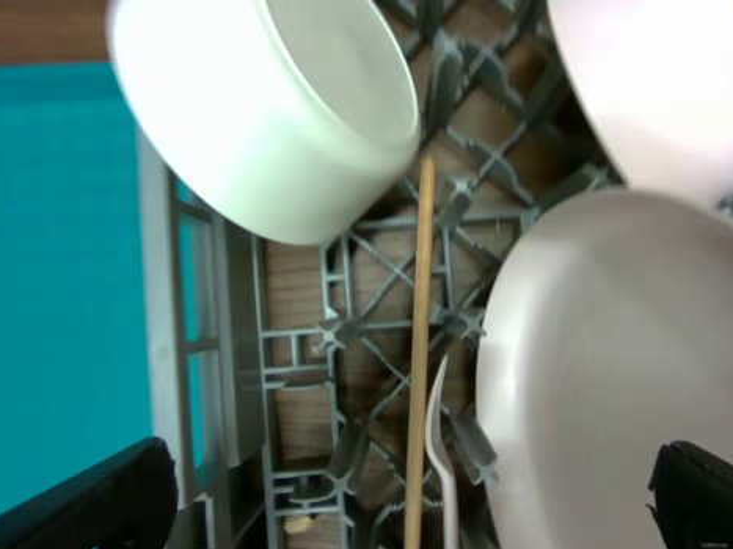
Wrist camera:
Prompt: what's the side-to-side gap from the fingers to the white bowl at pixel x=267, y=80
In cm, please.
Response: 4.3 cm to the left, more or less.

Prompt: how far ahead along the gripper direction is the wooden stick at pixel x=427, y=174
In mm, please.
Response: I'd say 174 mm.

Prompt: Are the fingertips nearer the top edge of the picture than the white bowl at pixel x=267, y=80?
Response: Nope.

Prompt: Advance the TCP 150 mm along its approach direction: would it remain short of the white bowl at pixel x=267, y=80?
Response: Nope

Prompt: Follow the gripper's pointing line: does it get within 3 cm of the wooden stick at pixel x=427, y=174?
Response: Yep

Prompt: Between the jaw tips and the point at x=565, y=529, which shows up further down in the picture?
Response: The point at x=565, y=529 is further down in the picture.

